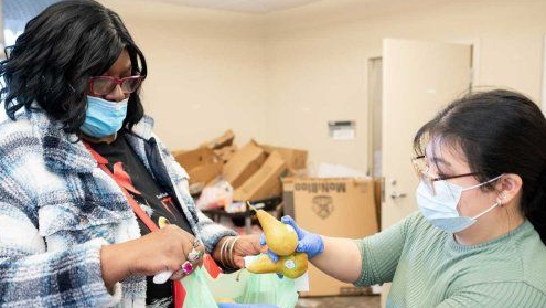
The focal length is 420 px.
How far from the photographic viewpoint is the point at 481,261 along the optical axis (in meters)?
0.89

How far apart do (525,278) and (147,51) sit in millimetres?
3604

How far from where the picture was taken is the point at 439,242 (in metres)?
1.06

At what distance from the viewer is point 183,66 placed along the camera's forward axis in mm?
4110

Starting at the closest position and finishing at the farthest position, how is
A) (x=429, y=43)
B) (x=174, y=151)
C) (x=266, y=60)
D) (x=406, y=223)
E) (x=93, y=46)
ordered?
(x=93, y=46)
(x=406, y=223)
(x=429, y=43)
(x=174, y=151)
(x=266, y=60)

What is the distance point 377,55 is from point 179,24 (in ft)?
6.19

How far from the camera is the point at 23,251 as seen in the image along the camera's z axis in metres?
0.79

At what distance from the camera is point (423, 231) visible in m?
1.14

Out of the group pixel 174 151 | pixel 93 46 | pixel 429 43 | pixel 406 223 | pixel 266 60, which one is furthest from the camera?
pixel 266 60

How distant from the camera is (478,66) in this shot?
10.8 feet

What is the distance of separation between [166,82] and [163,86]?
49 millimetres

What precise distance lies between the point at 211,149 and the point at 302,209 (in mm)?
1137

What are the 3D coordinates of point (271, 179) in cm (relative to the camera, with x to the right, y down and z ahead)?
(-1, 22, 374)

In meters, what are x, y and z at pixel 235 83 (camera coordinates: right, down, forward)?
(-0.41, -0.76, 4.57)

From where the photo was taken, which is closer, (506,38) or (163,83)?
(506,38)

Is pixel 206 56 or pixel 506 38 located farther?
pixel 206 56

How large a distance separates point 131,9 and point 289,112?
1.90 meters

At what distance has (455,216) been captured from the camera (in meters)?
0.97

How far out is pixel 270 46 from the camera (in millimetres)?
4715

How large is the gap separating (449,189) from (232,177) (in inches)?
116

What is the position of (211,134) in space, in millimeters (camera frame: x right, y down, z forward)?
(-646, -207, 4391)

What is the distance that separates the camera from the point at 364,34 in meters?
3.92

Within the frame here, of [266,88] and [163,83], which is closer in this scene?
[163,83]
